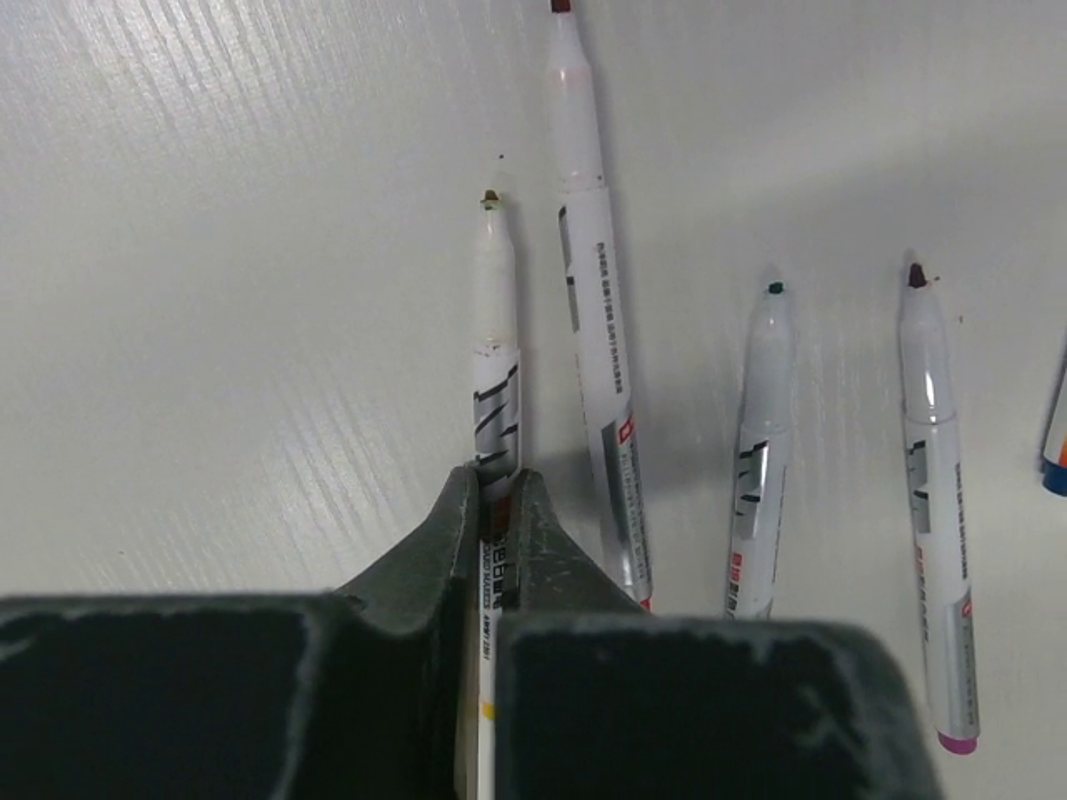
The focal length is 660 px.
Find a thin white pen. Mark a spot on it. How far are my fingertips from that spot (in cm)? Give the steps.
Where the fingertips would meet: pixel (537, 487), depth ≈ 14.9 cm
Thin white pen: pixel (761, 462), depth ≈ 14.0 cm
Forward = object depth - fingertip depth = 14.0 - 14.9 = -0.9 cm
Right of the fingertips ≈ 4.8 cm
Down from the fingertips ≈ -0.6 cm
Total distance = sqrt(forward^2 + right^2 + down^2) = sqrt((-0.9)^2 + 4.8^2 + (-0.6)^2) = 4.9 cm
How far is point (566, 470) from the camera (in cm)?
14.7
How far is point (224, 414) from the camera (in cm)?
14.3
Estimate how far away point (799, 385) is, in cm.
13.8
